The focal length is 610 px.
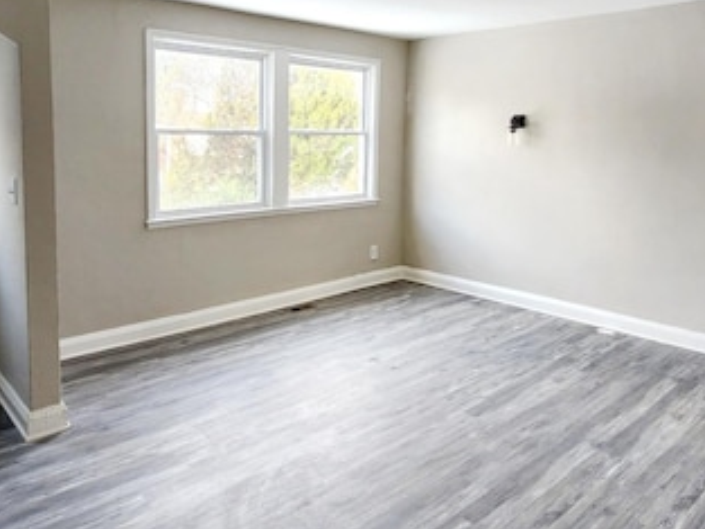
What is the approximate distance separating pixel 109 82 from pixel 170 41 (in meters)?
0.57

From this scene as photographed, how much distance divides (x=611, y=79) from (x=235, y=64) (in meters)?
3.07

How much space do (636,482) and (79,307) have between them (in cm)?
363

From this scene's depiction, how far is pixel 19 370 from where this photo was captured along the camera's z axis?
3451mm

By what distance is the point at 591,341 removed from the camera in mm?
4647

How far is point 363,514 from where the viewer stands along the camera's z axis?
2.66 meters

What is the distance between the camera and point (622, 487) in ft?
9.27

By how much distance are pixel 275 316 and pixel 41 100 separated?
274 cm

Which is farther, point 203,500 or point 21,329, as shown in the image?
point 21,329

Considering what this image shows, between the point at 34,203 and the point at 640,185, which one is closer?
the point at 34,203

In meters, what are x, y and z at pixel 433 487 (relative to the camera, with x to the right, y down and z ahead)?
(0.37, 0.97, 2.84)

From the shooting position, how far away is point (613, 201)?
4753mm

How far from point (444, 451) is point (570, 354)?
169 cm

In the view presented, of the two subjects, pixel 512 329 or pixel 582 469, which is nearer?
pixel 582 469

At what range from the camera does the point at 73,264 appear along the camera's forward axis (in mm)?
4360

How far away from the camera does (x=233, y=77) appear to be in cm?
498

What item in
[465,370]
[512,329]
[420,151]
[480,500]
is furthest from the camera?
[420,151]

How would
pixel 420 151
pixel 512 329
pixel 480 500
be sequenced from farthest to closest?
1. pixel 420 151
2. pixel 512 329
3. pixel 480 500

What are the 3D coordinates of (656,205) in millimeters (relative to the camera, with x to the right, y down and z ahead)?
(2336, -463, 4498)

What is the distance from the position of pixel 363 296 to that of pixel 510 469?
3093mm

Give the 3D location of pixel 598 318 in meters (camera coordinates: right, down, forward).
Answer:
(2.04, 0.42, 5.00)

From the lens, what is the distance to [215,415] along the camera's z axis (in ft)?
11.5

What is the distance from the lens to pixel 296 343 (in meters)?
4.63
